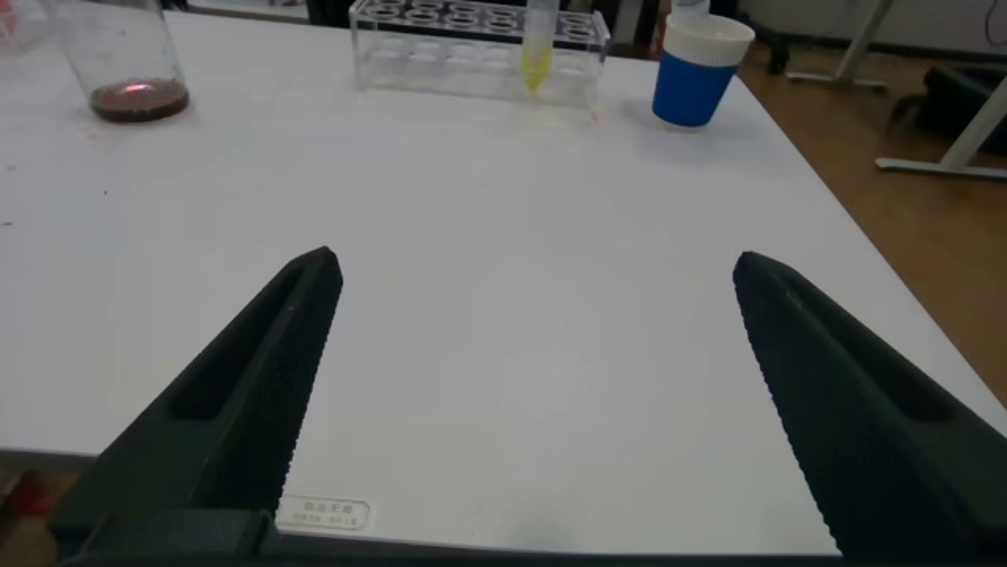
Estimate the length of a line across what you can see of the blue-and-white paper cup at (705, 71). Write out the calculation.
Physical size ≈ 6.5 cm
Edges: (659, 64), (732, 76)
Size in pixels = √((732 - 659)² + (76 - 64)²) = 74 px
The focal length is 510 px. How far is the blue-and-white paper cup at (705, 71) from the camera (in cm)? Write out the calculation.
Distance = focal length · physical size / size in pixels = 510 · 6.5 / 74 = 44.8 cm
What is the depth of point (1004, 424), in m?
0.275
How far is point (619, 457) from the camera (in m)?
0.240
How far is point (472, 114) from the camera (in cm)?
48.7
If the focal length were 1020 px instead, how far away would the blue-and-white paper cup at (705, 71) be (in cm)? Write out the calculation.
Distance = focal length · physical size / size in pixels = 1020 · 6.5 / 74 = 89.6 cm
